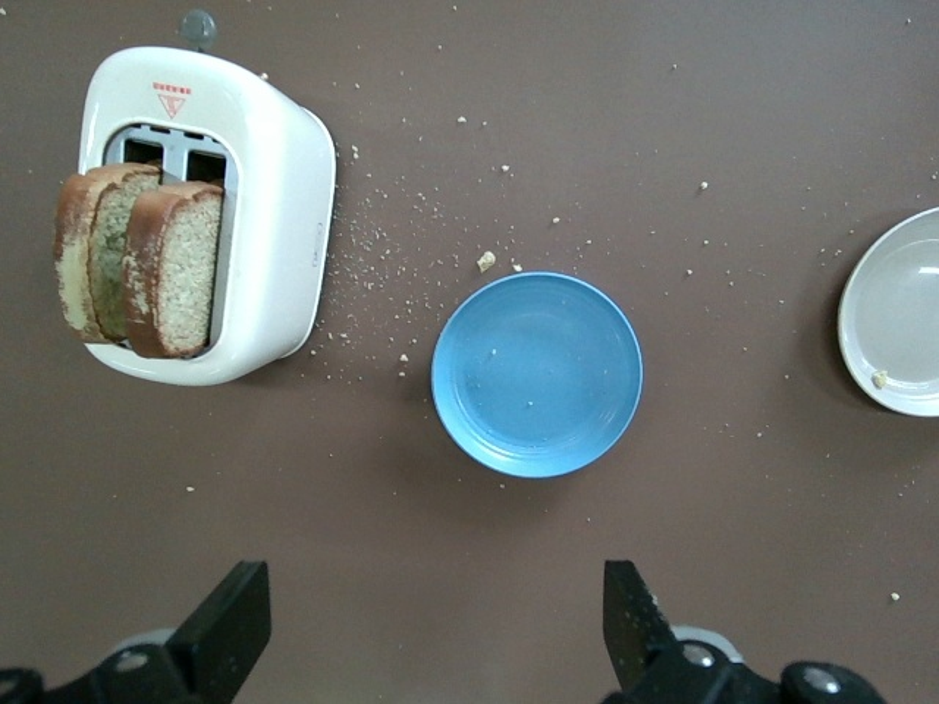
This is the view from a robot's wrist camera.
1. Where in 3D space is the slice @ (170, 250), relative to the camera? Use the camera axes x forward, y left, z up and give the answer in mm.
319, 172, 61
